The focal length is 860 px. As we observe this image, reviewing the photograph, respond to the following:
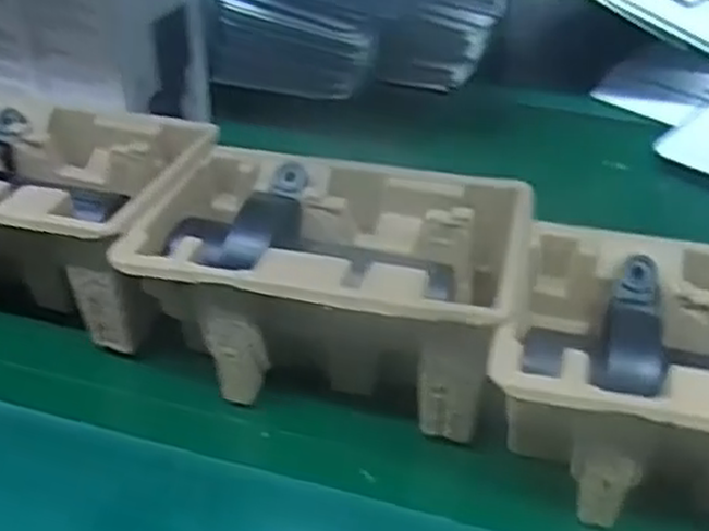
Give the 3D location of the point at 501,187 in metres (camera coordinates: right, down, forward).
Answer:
(0.091, -0.048, 0.531)

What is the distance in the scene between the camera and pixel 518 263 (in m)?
0.494

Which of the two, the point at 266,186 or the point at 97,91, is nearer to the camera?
the point at 266,186

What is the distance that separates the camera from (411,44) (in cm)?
85.7

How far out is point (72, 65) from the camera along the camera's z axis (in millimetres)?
613

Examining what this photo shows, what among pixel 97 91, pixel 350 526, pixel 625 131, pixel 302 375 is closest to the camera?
pixel 350 526

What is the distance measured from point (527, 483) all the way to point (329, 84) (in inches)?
18.82

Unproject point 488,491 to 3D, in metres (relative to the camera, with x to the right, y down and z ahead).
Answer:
(0.077, 0.129, 0.490)

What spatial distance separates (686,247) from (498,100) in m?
0.414

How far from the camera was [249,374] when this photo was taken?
20.92 inches

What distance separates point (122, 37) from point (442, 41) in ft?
1.226

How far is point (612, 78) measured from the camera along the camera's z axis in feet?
2.927

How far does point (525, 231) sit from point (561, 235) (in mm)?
21

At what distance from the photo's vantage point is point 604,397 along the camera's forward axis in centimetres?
40.1

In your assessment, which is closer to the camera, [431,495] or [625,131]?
[431,495]

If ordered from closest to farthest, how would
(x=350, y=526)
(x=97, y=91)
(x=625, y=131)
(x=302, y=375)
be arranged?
(x=350, y=526)
(x=302, y=375)
(x=97, y=91)
(x=625, y=131)

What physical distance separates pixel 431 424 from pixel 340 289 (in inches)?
4.38

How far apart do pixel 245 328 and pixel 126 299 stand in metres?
0.082

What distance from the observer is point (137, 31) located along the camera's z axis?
23.79 inches

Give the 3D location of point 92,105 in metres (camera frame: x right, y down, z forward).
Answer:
(-0.191, -0.117, 0.629)

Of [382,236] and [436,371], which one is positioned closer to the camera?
[436,371]

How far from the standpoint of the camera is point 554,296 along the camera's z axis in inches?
20.59

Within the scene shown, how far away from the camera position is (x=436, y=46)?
864 mm
